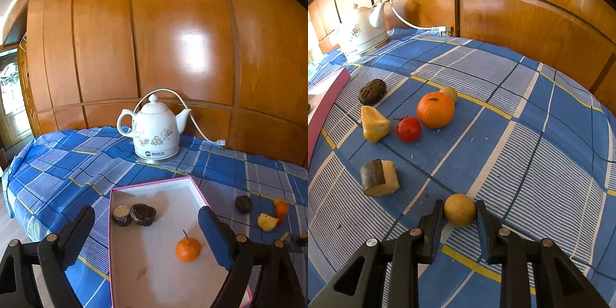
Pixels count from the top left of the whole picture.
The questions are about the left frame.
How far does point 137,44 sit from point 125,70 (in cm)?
13.4

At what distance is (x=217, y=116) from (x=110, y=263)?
54.5 cm

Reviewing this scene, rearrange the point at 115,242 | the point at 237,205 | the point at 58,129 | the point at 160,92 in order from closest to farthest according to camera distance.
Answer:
1. the point at 115,242
2. the point at 237,205
3. the point at 160,92
4. the point at 58,129

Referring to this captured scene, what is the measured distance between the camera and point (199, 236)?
231 millimetres

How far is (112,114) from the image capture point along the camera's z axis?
2.318ft

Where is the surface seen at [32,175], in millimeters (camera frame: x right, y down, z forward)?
(-475, 75, 428)

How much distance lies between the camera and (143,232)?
24.7 centimetres

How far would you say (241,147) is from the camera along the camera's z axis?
0.514 m

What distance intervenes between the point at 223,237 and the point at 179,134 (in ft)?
1.335

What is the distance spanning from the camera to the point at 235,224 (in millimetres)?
246

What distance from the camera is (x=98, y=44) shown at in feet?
1.739

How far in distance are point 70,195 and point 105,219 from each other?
5.35 inches

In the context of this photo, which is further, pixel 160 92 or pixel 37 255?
pixel 160 92

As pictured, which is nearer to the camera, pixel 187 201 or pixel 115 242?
pixel 115 242

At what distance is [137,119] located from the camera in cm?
42.9

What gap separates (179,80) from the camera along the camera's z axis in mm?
502

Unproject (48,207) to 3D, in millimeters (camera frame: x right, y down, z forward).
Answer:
(-265, 130, 285)

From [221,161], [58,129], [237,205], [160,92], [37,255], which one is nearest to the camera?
[37,255]

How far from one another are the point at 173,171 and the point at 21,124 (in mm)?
4355

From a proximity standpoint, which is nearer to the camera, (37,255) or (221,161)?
(37,255)

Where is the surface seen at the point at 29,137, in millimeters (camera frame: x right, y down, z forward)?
(-3237, -525, 2863)

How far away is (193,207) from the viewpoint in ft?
0.956

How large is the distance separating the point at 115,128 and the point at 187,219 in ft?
1.924
